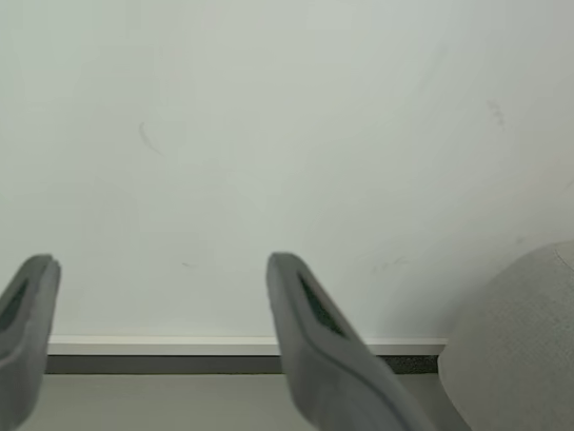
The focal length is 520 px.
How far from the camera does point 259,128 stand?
2.009 feet

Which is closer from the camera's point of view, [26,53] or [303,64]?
[26,53]

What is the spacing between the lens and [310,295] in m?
0.095

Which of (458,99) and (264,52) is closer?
(264,52)

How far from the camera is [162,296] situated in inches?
26.99

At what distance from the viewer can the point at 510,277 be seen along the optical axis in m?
0.686

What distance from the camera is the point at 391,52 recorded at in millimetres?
624

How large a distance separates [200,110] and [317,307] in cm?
51.2

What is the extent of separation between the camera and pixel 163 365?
0.746m

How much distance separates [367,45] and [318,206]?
0.200 meters

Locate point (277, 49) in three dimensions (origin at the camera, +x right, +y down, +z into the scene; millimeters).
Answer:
(-11, -179, 575)

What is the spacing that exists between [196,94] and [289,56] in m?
0.108

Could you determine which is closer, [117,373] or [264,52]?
[264,52]

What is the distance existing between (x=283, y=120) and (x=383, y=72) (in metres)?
0.123

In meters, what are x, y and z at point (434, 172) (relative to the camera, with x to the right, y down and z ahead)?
(0.182, -0.054, 0.727)

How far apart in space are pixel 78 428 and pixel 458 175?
0.599 meters

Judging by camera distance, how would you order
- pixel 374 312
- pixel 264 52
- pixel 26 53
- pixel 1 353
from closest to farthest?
pixel 1 353, pixel 26 53, pixel 264 52, pixel 374 312

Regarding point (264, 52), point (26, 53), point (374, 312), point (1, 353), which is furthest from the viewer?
point (374, 312)

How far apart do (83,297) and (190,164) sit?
0.763ft

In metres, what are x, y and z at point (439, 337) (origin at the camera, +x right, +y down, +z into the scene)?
(0.237, 0.197, 0.903)

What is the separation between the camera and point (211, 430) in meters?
0.694

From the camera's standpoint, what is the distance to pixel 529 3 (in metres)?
0.653

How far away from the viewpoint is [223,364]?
0.781 m
